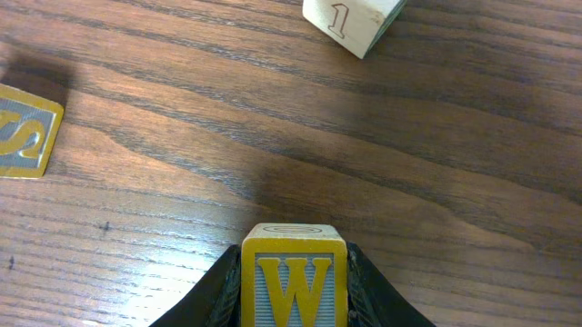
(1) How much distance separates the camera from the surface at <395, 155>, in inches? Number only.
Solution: 4.5
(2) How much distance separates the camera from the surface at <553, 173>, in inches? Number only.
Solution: 4.5
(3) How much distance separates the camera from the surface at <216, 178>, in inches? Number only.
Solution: 4.5
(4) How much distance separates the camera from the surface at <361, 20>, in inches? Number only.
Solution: 3.7
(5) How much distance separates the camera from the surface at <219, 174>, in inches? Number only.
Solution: 4.5
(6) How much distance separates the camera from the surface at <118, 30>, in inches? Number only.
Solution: 4.7
